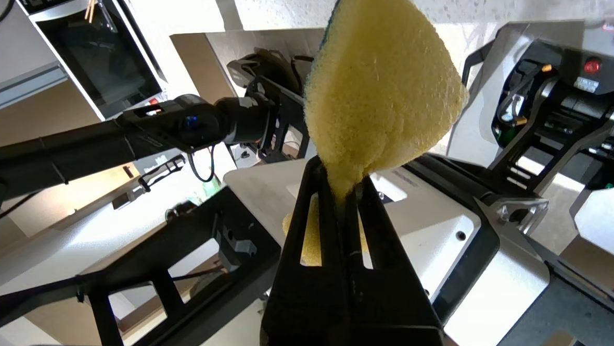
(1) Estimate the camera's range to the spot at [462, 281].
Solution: 15.4 in
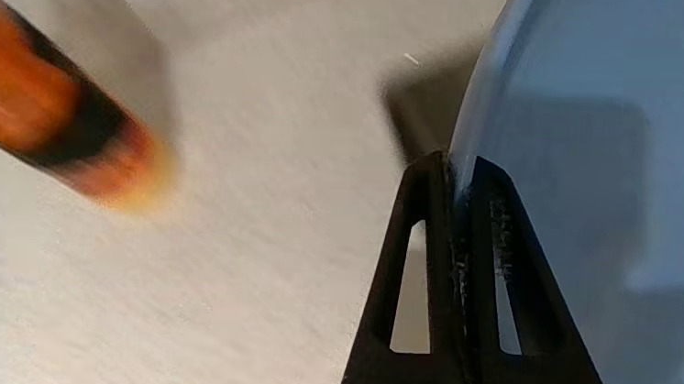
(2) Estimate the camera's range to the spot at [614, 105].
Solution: 6.4 in
